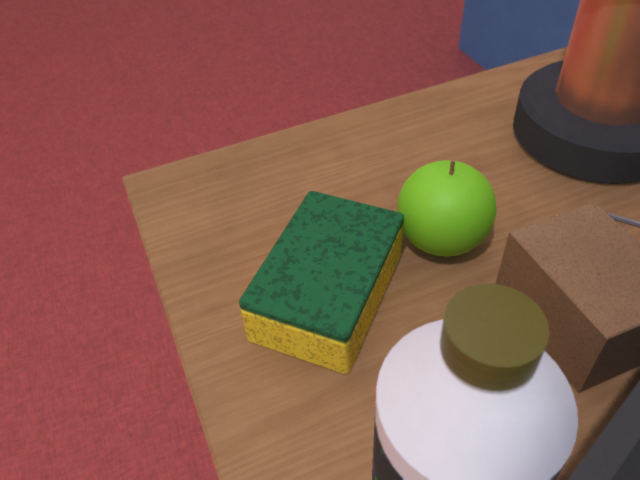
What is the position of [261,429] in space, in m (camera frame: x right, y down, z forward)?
(-0.030, 0.098, 0.308)

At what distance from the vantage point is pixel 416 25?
217.8 cm

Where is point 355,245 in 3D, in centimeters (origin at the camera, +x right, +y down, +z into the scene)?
(2.1, 0.3, 34.4)

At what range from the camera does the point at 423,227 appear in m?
0.354

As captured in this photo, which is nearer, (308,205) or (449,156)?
(308,205)

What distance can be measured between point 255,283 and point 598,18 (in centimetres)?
27.4

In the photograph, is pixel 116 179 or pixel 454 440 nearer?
pixel 454 440

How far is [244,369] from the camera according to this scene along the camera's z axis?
333 mm

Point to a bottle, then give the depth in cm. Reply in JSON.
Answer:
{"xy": [474, 395], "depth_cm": 17.8}

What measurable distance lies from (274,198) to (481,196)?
15.1 cm

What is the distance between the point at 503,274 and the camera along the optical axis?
1.140ft

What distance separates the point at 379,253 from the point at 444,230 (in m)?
0.043

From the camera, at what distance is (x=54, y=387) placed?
119.5 cm

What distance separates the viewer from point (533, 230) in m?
0.327

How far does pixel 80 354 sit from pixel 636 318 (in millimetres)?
1180

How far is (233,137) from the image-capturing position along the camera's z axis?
175.1 cm

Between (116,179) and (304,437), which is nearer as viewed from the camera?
(304,437)

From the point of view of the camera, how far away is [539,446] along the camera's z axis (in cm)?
18.3
